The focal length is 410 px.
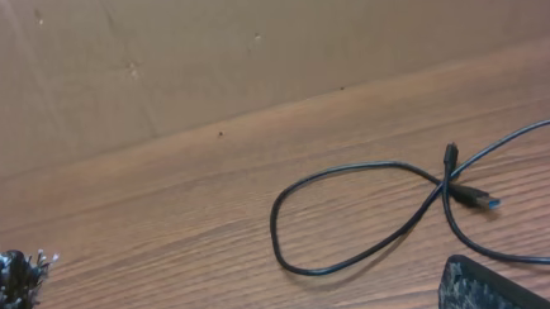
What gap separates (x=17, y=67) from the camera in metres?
0.575

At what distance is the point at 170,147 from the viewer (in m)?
0.600

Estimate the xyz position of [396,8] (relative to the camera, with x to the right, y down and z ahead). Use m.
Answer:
(0.169, -0.206, 0.577)

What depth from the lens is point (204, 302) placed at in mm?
339

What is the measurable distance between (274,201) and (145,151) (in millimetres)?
273

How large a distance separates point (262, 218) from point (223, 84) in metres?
0.270

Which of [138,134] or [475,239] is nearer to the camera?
[475,239]

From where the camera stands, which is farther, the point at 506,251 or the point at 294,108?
the point at 294,108

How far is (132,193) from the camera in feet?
1.686

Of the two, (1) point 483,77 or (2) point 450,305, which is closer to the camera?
(2) point 450,305

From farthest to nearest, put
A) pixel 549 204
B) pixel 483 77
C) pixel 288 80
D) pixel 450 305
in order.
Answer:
pixel 288 80, pixel 483 77, pixel 549 204, pixel 450 305

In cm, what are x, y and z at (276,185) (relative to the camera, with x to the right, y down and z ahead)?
(0.1, 3.3, 45.3)

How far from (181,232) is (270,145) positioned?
0.170m

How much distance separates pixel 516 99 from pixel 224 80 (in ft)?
1.228

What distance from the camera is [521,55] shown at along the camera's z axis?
577 mm

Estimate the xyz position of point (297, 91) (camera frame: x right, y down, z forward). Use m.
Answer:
(0.033, -0.096, 0.626)

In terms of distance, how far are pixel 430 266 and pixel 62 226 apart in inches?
16.02

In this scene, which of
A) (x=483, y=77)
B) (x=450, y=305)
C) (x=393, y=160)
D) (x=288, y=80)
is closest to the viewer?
(x=450, y=305)

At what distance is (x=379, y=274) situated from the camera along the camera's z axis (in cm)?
32.5

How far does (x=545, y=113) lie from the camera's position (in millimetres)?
449

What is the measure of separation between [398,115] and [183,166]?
0.927 ft

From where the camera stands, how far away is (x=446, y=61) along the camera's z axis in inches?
24.43

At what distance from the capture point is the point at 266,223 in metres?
0.406
